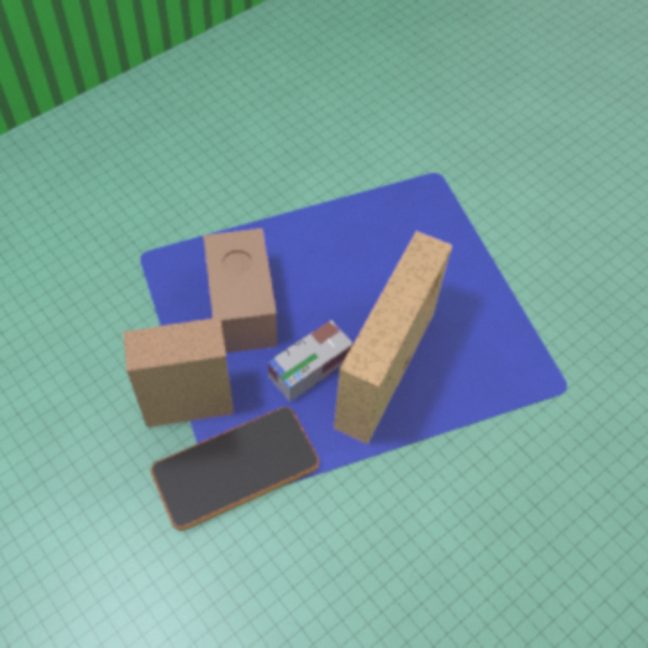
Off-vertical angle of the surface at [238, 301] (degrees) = 90
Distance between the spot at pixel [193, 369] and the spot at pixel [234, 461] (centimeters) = 10
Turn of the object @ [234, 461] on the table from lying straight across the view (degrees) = 27
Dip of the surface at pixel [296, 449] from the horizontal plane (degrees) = 0
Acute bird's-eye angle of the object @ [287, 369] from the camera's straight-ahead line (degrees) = 48
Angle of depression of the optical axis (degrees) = 58
